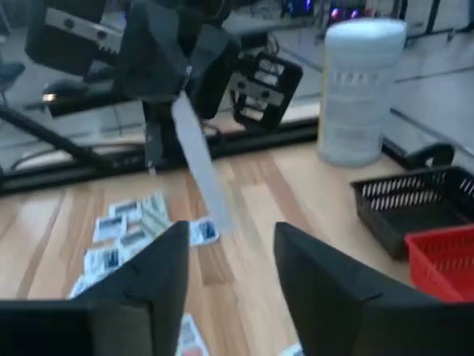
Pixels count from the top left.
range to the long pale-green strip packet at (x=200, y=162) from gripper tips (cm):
7
